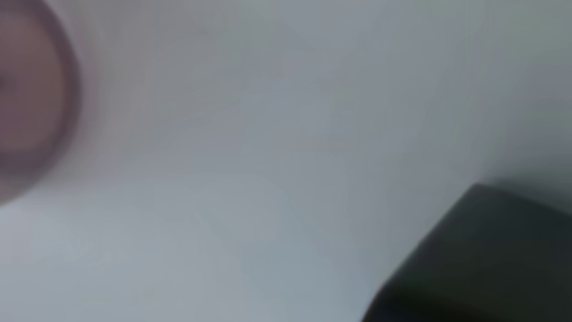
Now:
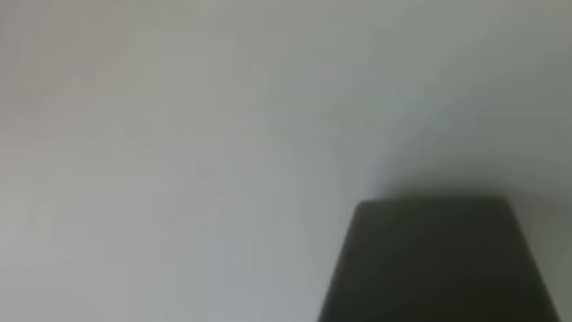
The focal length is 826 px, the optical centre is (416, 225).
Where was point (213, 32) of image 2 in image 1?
[317, 93]
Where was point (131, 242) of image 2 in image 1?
[240, 274]
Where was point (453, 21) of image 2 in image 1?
[523, 82]
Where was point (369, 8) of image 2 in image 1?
[450, 72]
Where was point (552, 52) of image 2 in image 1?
out of view
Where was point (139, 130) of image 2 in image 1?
[251, 176]
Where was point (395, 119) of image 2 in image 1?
[471, 166]
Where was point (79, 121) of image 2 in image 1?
[200, 169]
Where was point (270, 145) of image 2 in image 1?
[362, 189]
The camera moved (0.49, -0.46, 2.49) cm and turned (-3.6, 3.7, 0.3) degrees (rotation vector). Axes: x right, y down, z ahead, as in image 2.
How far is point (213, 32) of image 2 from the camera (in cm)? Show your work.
In image 1: (317, 93)
Lens distortion: small
Without the rotation = (317, 93) rotated by (3.6, -3.7, -0.3) degrees = (260, 38)
Parallax in x = 260 - 213 = 47 px
Pixels from centre = 260 - 416 = -156 px
Depth = (focal length × move right - pixels from centre × move ahead) / parallax = (826 × 0.49 - (-156) × 2.49) / 47 = (404.74 - (-388.44)) / 47 = 793.18 / 47 = 16.9 cm
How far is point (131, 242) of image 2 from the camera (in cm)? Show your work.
In image 1: (240, 274)
Lens distortion: small
Without the rotation = (240, 274) rotated by (3.6, -3.7, -0.3) degrees = (184, 223)
Parallax in x = 184 - 131 = 53 px
Pixels from centre = 184 - 416 = -232 px
Depth = (focal length × move right - pixels from centre × move ahead) / parallax = (826 × 0.49 - (-232) × 2.49) / 53 = (404.74 - (-577.68)) / 53 = 982.42 / 53 = 18.5 cm
